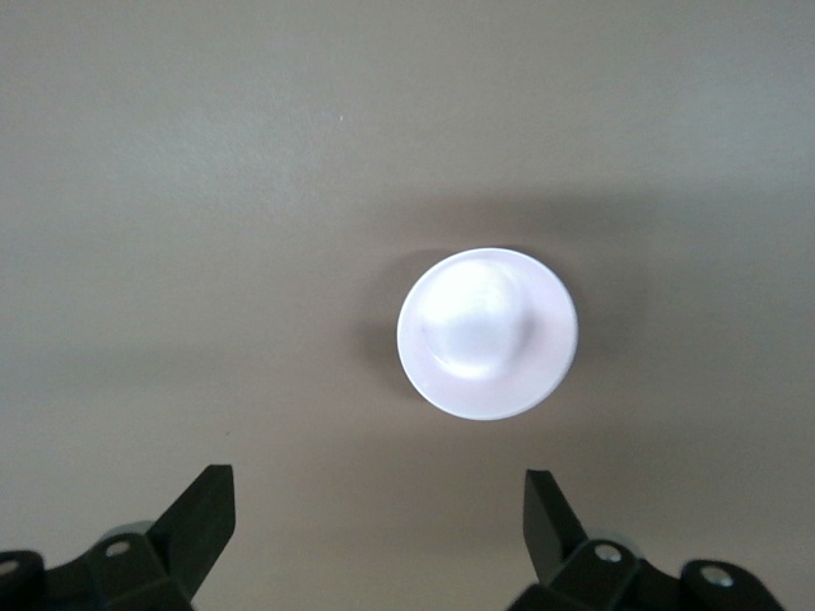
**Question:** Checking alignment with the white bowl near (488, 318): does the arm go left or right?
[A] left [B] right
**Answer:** [B] right

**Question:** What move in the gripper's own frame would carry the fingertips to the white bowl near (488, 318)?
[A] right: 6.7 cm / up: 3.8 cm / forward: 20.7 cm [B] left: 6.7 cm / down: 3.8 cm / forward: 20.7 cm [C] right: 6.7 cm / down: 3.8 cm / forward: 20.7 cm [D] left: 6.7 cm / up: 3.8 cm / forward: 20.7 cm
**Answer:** [A] right: 6.7 cm / up: 3.8 cm / forward: 20.7 cm

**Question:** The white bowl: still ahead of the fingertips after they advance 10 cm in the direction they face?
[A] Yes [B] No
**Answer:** [A] Yes

